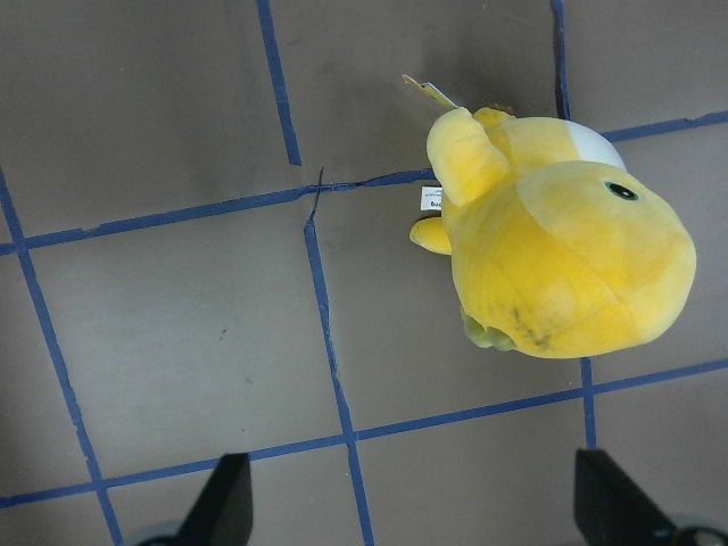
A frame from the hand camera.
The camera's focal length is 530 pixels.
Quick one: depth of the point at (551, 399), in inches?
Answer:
20.2 in.
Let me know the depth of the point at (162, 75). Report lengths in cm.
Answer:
42.6 cm.
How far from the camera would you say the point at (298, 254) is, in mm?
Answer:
466 mm.
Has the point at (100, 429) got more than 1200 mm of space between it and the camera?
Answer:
No.
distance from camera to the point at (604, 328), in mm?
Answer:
261 mm.
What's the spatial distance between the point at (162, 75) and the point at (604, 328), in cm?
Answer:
37.7 cm.
